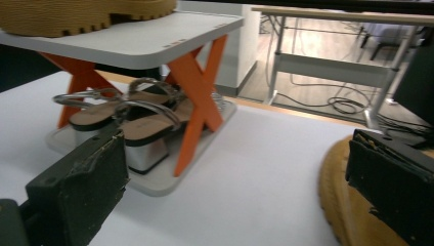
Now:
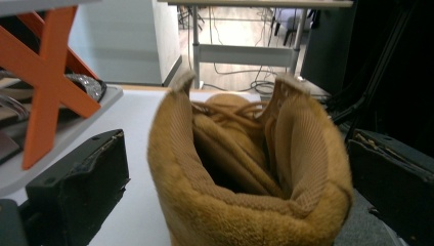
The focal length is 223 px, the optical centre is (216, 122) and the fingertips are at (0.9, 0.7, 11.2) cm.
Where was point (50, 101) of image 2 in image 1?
[200, 118]
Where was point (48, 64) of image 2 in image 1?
[206, 85]
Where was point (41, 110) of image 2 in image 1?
[194, 125]
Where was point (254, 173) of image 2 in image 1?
out of view
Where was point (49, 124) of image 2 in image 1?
[195, 137]
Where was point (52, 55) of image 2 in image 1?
[210, 78]
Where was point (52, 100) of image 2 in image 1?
[202, 117]
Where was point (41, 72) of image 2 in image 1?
[202, 93]
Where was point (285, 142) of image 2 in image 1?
out of view
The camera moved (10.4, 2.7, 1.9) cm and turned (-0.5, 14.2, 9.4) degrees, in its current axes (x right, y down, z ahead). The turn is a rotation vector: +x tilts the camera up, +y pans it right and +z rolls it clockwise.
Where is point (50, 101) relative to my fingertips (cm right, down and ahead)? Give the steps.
Same point in image 1: (200, 118)
Lens distortion: small
Without the rotation = (200, 118) rotated by (0.5, -14.2, -9.4) degrees = (142, 123)
Disparity in x = 142 - 50 = 92 px
Pixels from centre = 142 - 216 = -74 px
Depth = (focal length * move right - pixels from centre * move ahead) / disparity = (223 * 10.4 - (-74) * 1.9) / 92 = (2319.2 - (-140.6)) / 92 = 2459.8 / 92 = 26.7 cm
Right of the camera ~ -20.1 cm
Down from the camera ~ -2.5 cm
From the fingertips = (right, down, depth) - fingertips = (-20.1, -2.5, 26.7) - (0.9, 0.7, 11.2) = (-21.0, -3.2, 15.5) cm
If I closed now, would that point be between the fingertips? no
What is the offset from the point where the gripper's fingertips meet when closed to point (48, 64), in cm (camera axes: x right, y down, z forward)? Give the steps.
Same point in image 1: (206, 85)
Lens distortion: small
Without the rotation = (206, 85) rotated by (0.5, -14.2, -9.4) degrees = (142, 88)
Disparity in x = 142 - 48 = 94 px
Pixels from centre = 142 - 216 = -74 px
Depth = (focal length * move right - pixels from centre * move ahead) / disparity = (223 * 10.4 - (-74) * 1.9) / 94 = (2319.2 - (-140.6)) / 94 = 2459.8 / 94 = 26.2 cm
Right of the camera ~ -19.9 cm
Down from the camera ~ -7.0 cm
From the fingertips = (right, down, depth) - fingertips = (-19.9, -7.0, 26.2) - (0.9, 0.7, 11.2) = (-20.8, -7.7, 15.0) cm
If I closed now, would that point be between the fingertips? no
